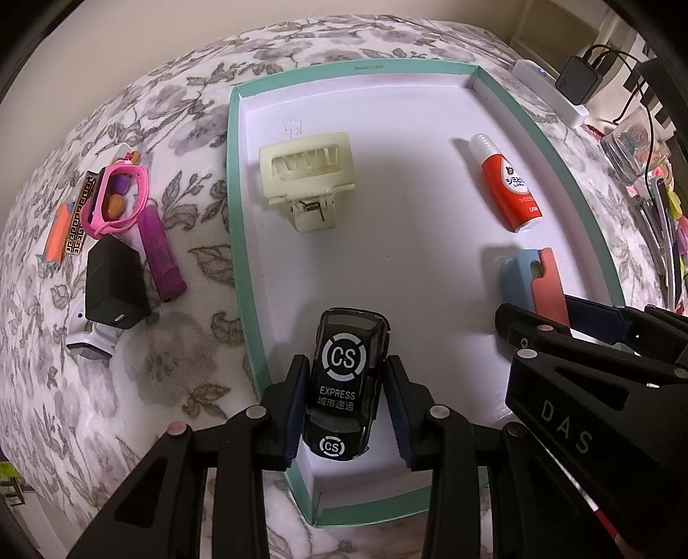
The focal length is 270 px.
* **the spot at pixel x=254, y=514 z distance from camera (m):** 0.040
* **the spot at pixel x=160, y=148 z-depth (m):** 0.176
* **nearest pick (the spot at pixel x=191, y=405, the spot at pixel x=211, y=234):** spot at pixel x=191, y=405
* **distance camera to the spot at pixel x=195, y=393 (m):** 0.128
* **the spot at pixel x=192, y=177 z-depth (m):** 0.164
* **the spot at pixel x=275, y=327 depth (m):** 0.136
* **true distance the spot at pixel x=191, y=405 to the spot at pixel x=195, y=393 (m):** 0.008
